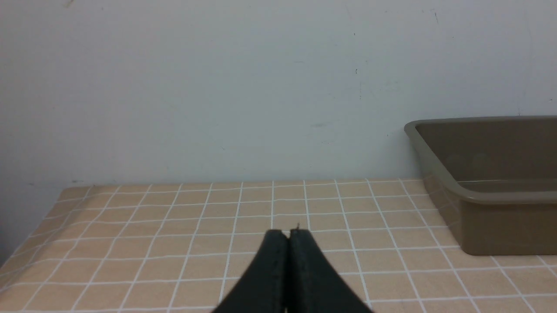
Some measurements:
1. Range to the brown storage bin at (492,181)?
About 0.562 m.
